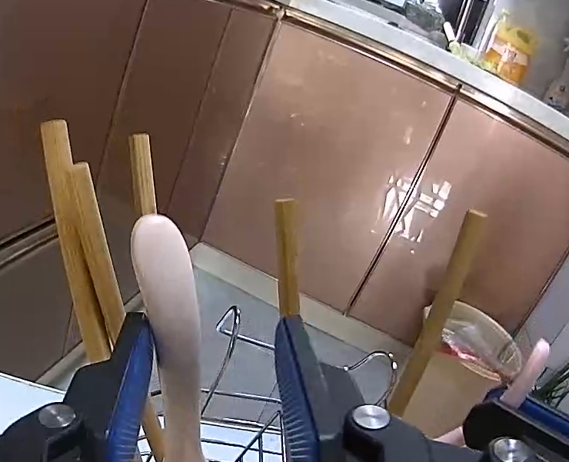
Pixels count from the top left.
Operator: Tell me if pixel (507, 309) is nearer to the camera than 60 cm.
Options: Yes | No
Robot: No
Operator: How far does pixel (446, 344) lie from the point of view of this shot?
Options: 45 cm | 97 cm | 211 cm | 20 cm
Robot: 97 cm
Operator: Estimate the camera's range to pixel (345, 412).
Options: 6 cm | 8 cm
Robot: 8 cm
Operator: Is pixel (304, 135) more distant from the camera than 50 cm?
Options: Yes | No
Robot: Yes
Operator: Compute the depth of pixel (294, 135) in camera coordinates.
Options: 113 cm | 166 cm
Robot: 113 cm
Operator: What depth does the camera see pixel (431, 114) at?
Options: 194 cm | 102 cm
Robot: 102 cm
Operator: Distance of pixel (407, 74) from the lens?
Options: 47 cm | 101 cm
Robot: 101 cm
